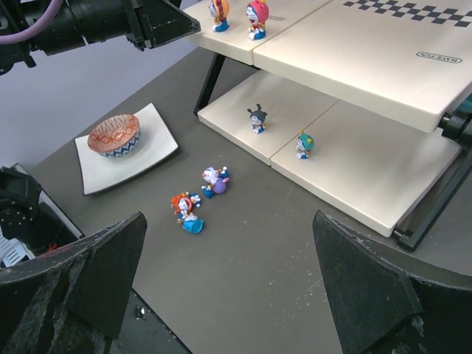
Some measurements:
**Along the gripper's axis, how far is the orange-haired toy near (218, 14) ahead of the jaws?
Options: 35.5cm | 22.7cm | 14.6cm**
35.5cm

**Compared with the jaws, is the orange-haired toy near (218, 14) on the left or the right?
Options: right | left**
left

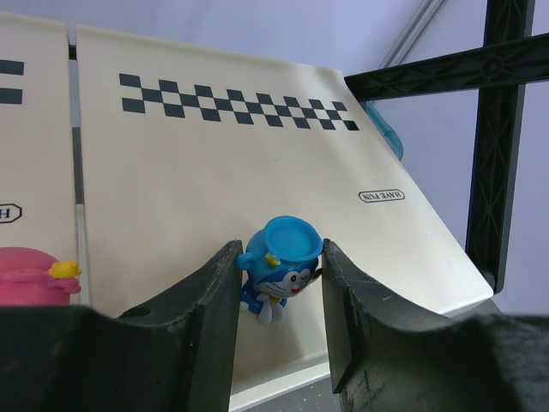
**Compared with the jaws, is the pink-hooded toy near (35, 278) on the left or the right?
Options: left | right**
left

